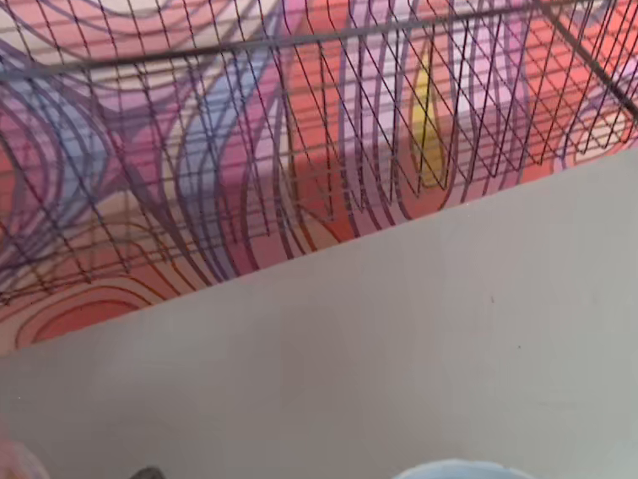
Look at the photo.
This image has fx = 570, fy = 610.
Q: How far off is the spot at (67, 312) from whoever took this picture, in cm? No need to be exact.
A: Around 51 cm
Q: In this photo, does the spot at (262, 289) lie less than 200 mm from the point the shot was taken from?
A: No
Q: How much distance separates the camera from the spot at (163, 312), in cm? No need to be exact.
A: Around 24 cm
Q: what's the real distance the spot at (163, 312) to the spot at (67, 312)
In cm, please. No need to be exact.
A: Around 30 cm
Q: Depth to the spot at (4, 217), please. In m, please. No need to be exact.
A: Around 0.44 m
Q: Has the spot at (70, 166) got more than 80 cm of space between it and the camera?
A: No
